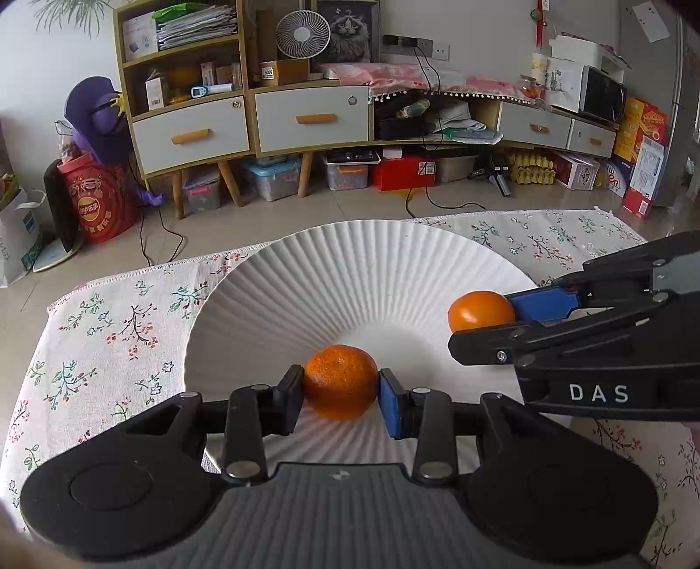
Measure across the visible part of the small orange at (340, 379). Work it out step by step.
Actual span ≈ 3.4 cm
Endpoints: (340, 345), (340, 419)
Span in the image = 419 - 345 = 74 px
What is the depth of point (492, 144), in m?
1.026
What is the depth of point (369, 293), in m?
0.219
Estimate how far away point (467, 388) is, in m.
0.168
